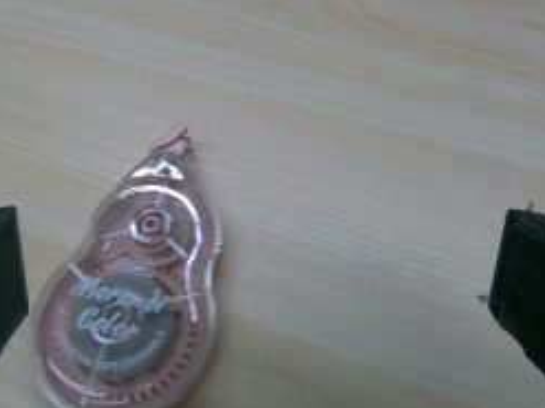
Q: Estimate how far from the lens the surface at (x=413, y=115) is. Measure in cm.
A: 17.9 centimeters
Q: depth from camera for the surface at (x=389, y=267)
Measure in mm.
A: 152 millimeters
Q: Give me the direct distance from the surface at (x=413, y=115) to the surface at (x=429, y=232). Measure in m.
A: 0.046 meters
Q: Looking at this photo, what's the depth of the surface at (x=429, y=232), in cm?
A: 15.7 centimeters
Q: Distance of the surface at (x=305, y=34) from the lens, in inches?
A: 7.8 inches
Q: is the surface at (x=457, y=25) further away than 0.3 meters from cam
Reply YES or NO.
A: NO
